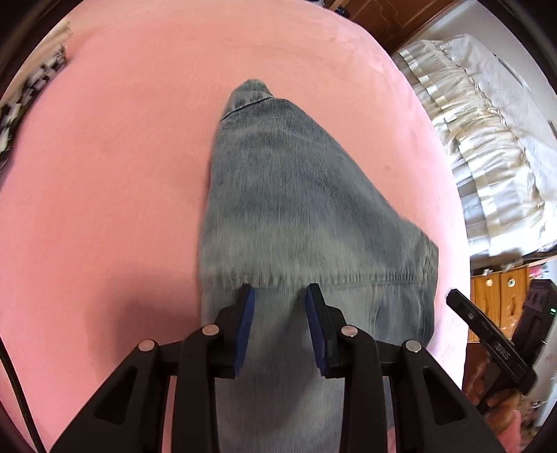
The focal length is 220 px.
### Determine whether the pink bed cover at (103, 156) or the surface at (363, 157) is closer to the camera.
the pink bed cover at (103, 156)

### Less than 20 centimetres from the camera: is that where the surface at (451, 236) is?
no

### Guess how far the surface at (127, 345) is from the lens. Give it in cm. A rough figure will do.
around 10 centimetres

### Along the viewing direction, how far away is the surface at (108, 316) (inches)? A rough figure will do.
around 4 inches

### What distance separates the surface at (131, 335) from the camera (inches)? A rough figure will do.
around 4 inches

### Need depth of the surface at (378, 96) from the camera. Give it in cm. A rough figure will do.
around 36 centimetres

